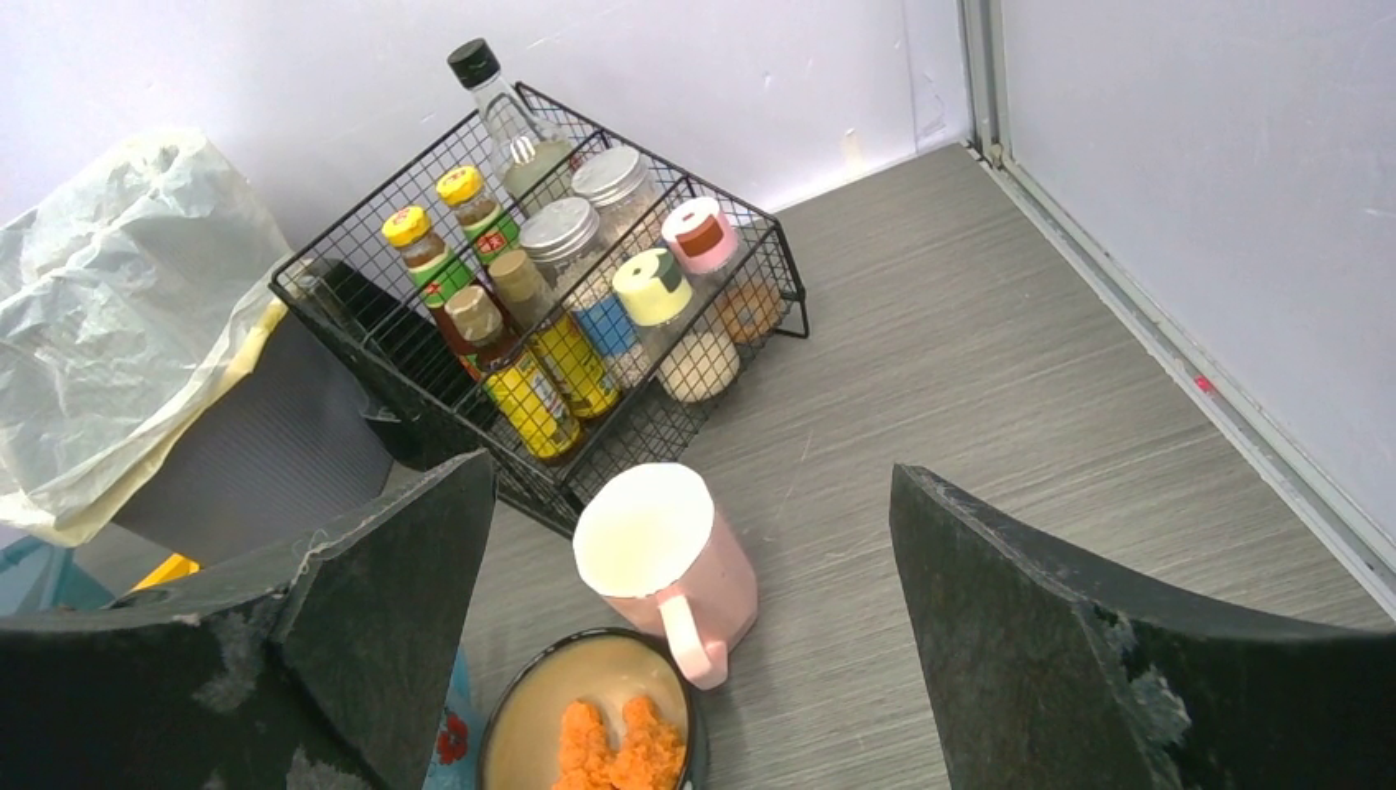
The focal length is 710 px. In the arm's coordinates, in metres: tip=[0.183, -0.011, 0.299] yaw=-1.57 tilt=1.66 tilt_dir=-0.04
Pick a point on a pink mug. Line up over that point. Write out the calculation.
Pink mug: at (656, 550)
Going straight down, the gripper lands: below the image
Error right in the image ≈ -0.094 m
Error up in the image ≈ 0.112 m
Image right, in the arm's axes = (cos(yaw), sin(yaw)) = (cos(-1.57), sin(-1.57)) = (0.001, -1.000)
Image up, in the arm's axes = (-sin(yaw), cos(yaw)) = (1.000, 0.001)
Move = error right × image right + error up × image up = -0.094 × (0.001, -1.000) + 0.112 × (1.000, 0.001) = (0.112, 0.094) m
New position = tip + move = (0.183, -0.011) + (0.112, 0.094) = (0.295, 0.083) m
Length of the move = √(0.112² + 0.094²) = 0.146 m
Lined up before the move (within 0.02 m)? 0.146 ≥ 0.02, so no
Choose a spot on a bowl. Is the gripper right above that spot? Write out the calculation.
Bowl: at (608, 665)
Going straight down, the gripper lands: below the image
Error right in the image ≈ -0.153 m
Error up in the image ≈ 0.088 m
Image right, in the arm's axes = (cos(yaw), sin(yaw)) = (cos(-1.57), sin(-1.57)) = (0.001, -1.000)
Image up, in the arm's axes = (-sin(yaw), cos(yaw)) = (1.000, 0.001)
Move = error right × image right + error up × image up = -0.153 × (0.001, -1.000) + 0.088 × (1.000, 0.001) = (0.088, 0.153) m
New position = tip + move = (0.183, -0.011) + (0.088, 0.153) = (0.271, 0.142) m
Length of the move = √(0.088² + 0.153²) = 0.177 m
Lined up (within 0.02 m)? 0.177 ≥ 0.02, so no
